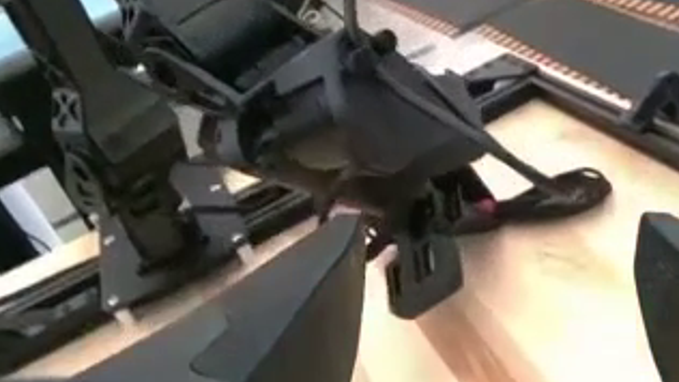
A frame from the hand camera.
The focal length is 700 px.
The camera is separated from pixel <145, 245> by 610mm.
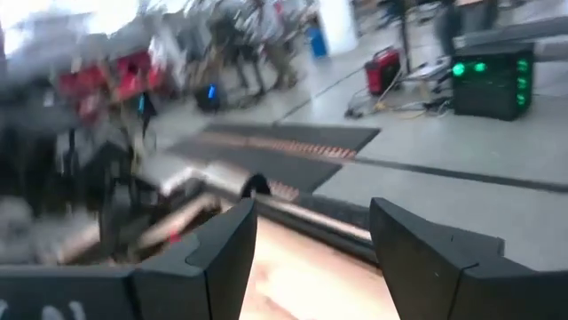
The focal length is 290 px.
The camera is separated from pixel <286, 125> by 3400mm.
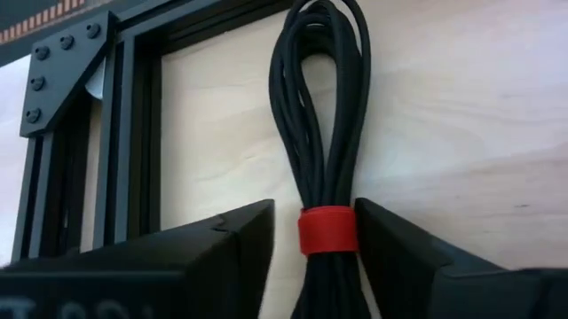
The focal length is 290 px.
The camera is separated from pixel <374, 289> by 87mm.
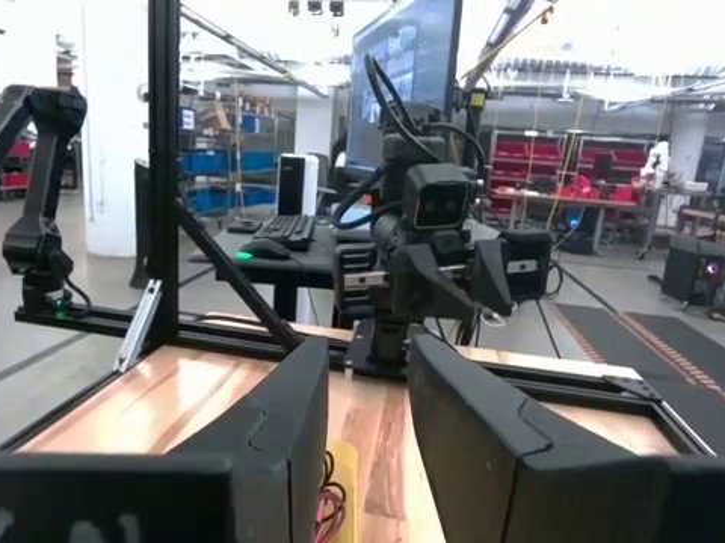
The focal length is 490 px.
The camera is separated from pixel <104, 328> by 774mm.
